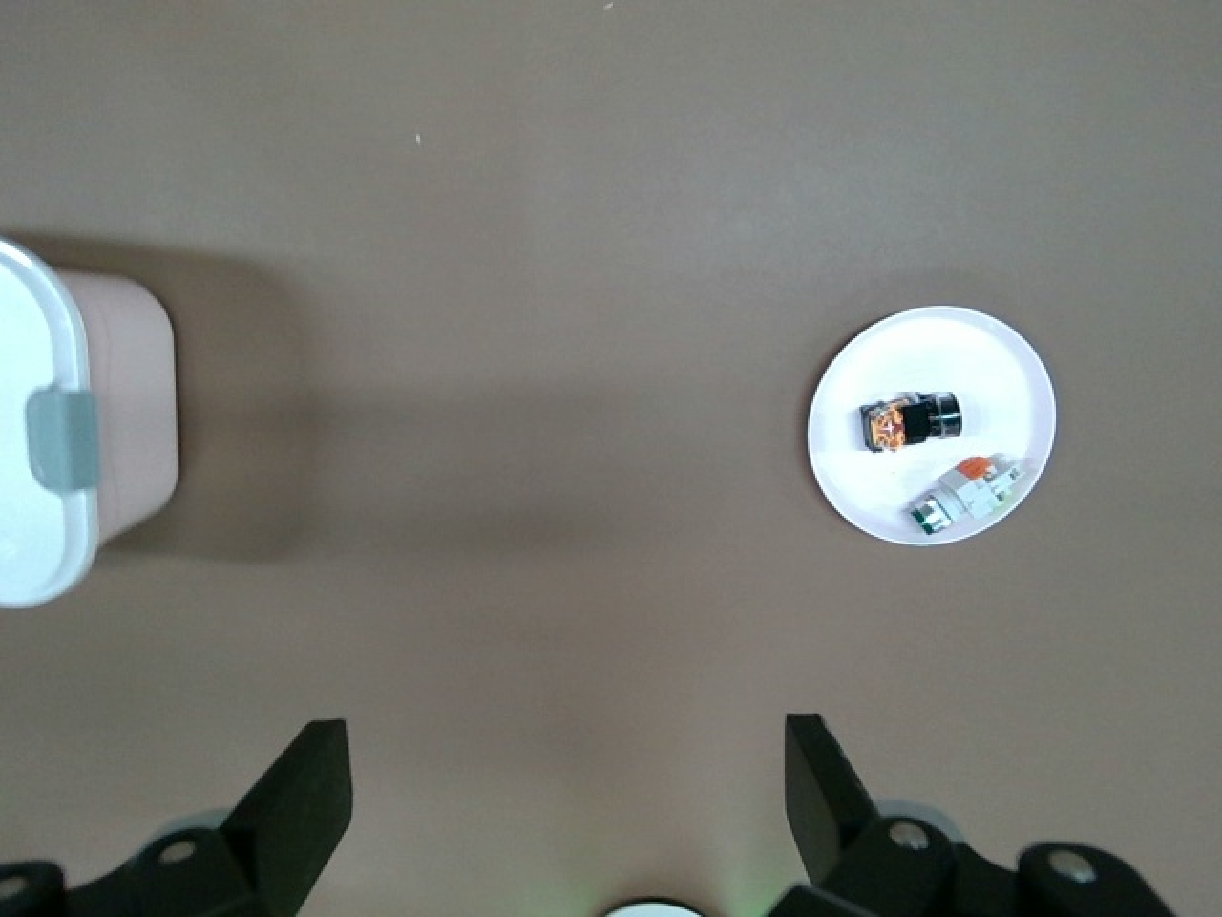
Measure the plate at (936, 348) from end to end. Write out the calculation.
Physical span ≈ 18.4 cm
Edge pixels: (808, 426), (1054, 426)
Span in pixels = 1054 - 808 = 246 px
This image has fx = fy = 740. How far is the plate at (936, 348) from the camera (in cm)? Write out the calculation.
Depth = focal length · physical span / span in pixels = 740 · 18.4 / 246 = 55.3 cm
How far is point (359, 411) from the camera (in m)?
0.598
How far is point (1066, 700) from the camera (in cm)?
61.8
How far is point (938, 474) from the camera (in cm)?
57.6
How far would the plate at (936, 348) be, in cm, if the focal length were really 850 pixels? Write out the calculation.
Depth = focal length · physical span / span in pixels = 850 · 18.4 / 246 = 63.6 cm
